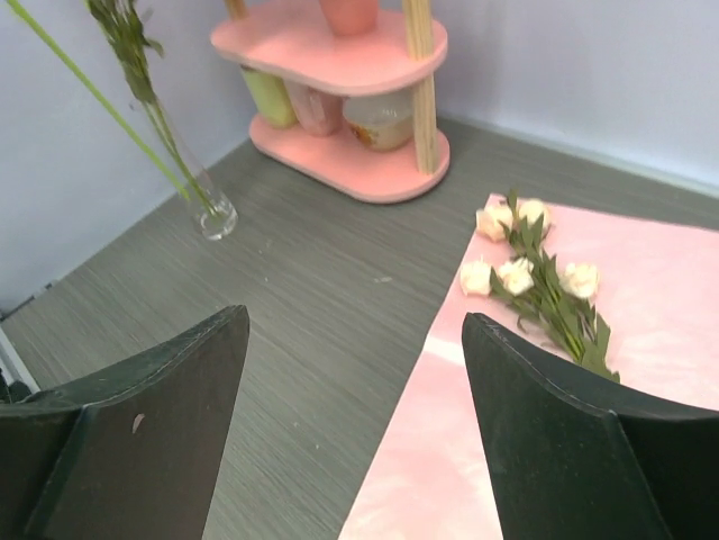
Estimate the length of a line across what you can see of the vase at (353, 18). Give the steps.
True size ≈ 6.4 cm
Endpoints: (326, 18), (376, 18)
Size in the image = 376 − 326 = 50 px
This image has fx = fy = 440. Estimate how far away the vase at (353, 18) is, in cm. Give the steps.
Depth = focal length × true size ÷ size in the image = 440 × 6.4 ÷ 50 = 56.3 cm
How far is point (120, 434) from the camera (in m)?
0.073
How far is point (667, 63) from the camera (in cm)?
50.8
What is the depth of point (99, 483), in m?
0.067
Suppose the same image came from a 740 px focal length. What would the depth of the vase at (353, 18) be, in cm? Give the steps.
Depth = focal length × true size ÷ size in the image = 740 × 6.4 ÷ 50 = 94.7 cm
